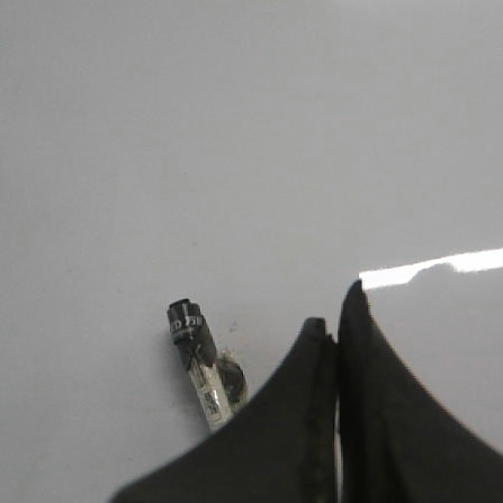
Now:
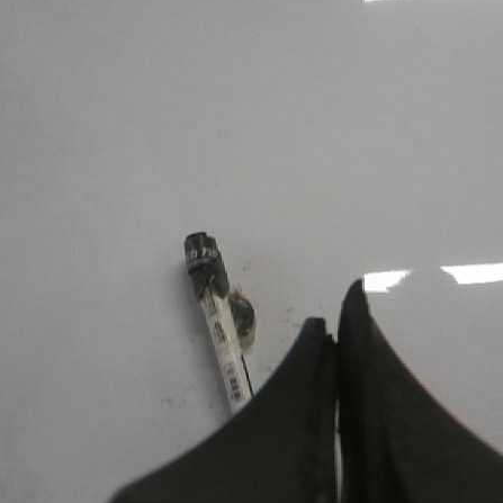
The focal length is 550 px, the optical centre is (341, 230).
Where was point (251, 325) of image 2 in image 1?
[242, 391]
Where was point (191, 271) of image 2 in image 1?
[177, 342]
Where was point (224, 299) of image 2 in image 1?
[212, 367]
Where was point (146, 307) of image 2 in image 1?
[135, 381]
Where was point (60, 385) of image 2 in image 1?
[54, 469]
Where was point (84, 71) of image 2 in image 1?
[50, 145]
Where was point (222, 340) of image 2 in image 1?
[213, 411]
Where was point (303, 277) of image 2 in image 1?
[290, 333]
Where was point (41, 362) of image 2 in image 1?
[33, 448]
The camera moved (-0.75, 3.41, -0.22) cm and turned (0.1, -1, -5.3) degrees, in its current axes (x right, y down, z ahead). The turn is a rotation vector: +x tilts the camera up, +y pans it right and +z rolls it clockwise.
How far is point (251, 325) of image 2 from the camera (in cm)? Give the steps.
Match in image 1: (242, 391)
Lens distortion: small
Corrected for the turn = (242, 391) rotated by (-0.1, 1, 5.3) degrees = (237, 382)
Disparity in y = 382 - 325 = 57 px
Pixels from centre = 382 - 230 = 152 px
Depth = (focal length * move down - pixels from centre * move ahead) / disparity = (550 * 3.41 - 152 * (-0.22)) / 57 = (1875.5 - (-33.44)) / 57 = 1908.94 / 57 = 33.5 cm
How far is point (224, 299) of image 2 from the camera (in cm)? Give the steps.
Match in image 1: (212, 367)
Lens distortion: small
Corrected for the turn = (212, 367) rotated by (-0.1, 1, 5.3) degrees = (210, 355)
Disparity in y = 355 - 299 = 56 px
Pixels from centre = 355 - 230 = 125 px
Depth = (focal length * move down - pixels from centre * move ahead) / disparity = (550 * 3.41 - 125 * (-0.22)) / 56 = (1875.5 - (-27.5)) / 56 = 1903 / 56 = 34.0 cm
